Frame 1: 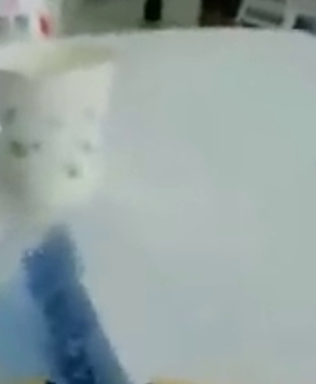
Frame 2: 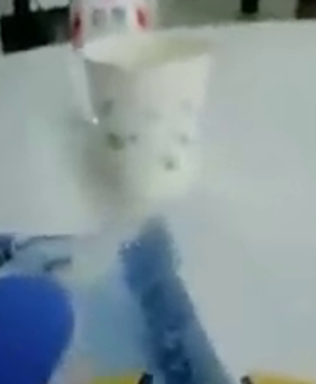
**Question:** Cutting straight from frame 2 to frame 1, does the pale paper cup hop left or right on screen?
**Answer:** Left.

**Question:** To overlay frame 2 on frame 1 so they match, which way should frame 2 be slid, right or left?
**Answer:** Left.

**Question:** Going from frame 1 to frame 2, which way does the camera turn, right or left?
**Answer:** Left.

